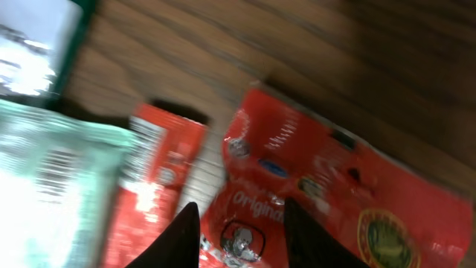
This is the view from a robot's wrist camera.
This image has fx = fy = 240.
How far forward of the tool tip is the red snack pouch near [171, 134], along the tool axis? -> 2.9 centimeters
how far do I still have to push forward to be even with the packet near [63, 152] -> 2.2 centimeters
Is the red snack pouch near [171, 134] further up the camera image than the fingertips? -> yes
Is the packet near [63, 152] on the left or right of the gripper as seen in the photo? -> left
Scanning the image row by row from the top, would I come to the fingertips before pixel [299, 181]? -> no
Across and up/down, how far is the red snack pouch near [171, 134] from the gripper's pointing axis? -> left by 3.0 centimeters / up by 2.4 centimeters
